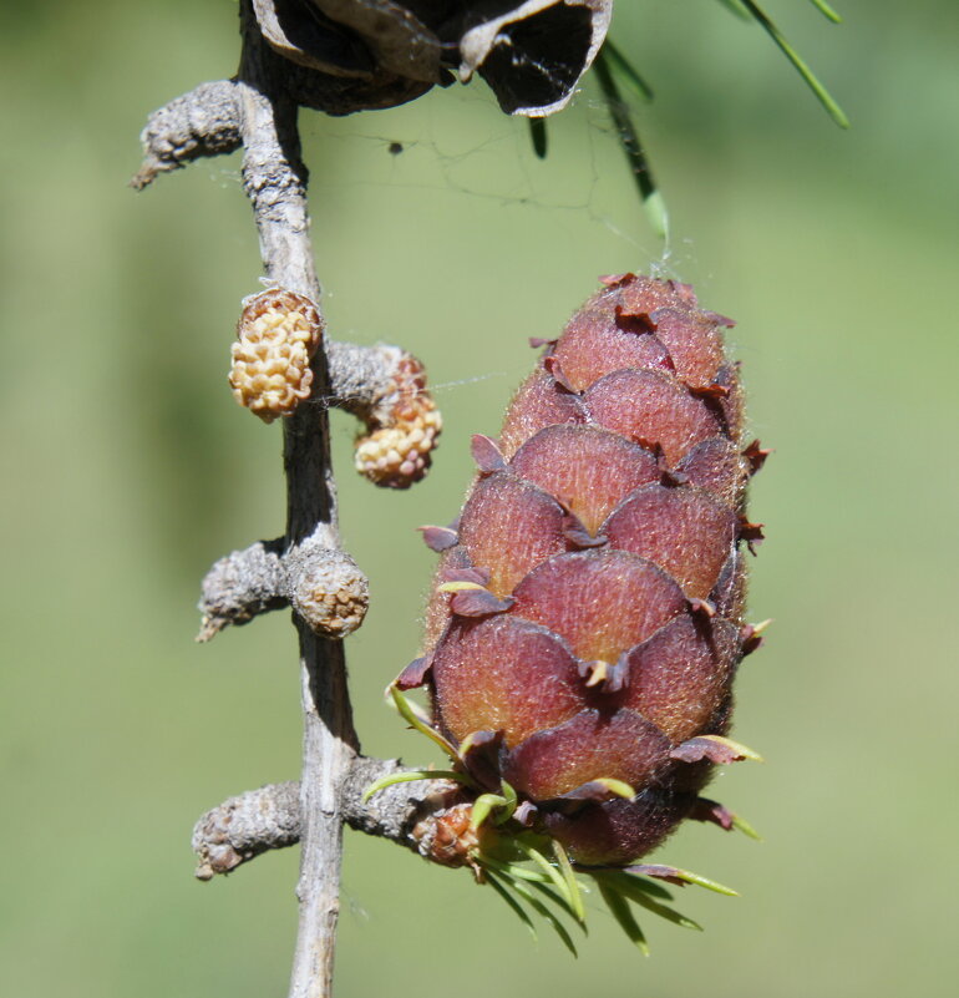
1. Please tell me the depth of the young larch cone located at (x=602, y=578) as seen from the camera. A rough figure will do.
about 8 centimetres
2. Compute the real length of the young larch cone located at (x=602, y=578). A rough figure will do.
about 3 centimetres
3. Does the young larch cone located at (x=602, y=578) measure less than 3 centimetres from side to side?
yes
